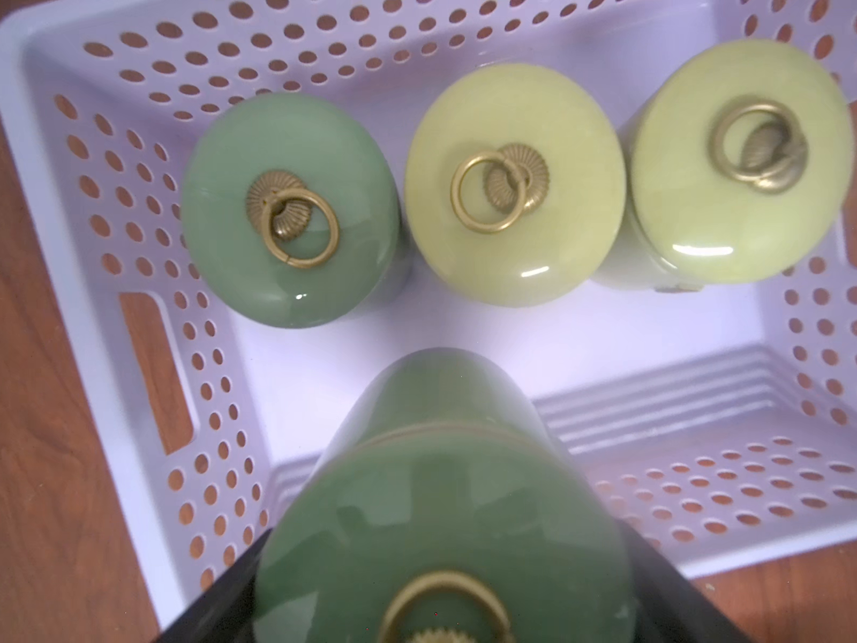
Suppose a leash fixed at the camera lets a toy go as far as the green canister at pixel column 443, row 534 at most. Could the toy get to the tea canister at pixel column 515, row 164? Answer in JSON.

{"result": "no"}

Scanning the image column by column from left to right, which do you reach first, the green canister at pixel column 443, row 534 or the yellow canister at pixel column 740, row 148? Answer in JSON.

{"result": "the green canister"}

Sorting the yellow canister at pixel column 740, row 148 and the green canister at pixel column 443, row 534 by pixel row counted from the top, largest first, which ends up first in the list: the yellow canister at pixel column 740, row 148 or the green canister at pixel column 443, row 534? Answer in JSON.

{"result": "the green canister"}

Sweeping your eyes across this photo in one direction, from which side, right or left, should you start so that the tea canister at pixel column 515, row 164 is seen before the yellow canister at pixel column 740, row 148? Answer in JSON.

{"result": "left"}

